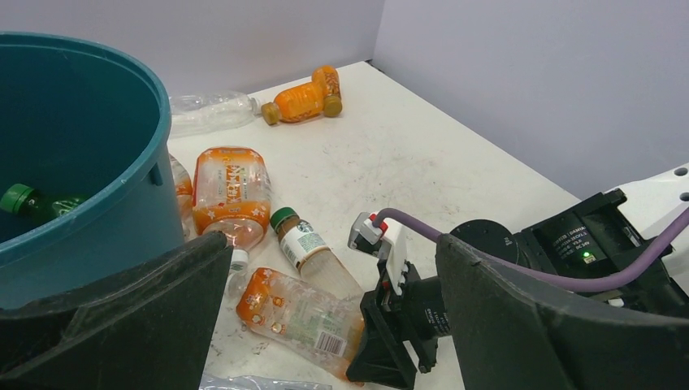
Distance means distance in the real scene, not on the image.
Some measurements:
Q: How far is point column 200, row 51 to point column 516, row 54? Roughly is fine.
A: Point column 200, row 51 and point column 516, row 54 sit about 623 millimetres from each other.
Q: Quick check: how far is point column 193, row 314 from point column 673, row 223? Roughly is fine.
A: A string stretched from point column 193, row 314 to point column 673, row 223 would measure 300 millimetres.
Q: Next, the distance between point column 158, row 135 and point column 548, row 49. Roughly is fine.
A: The distance of point column 158, row 135 from point column 548, row 49 is about 725 millimetres.
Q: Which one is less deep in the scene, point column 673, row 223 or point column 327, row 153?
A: Out of point column 673, row 223 and point column 327, row 153, closest to the camera is point column 673, row 223.
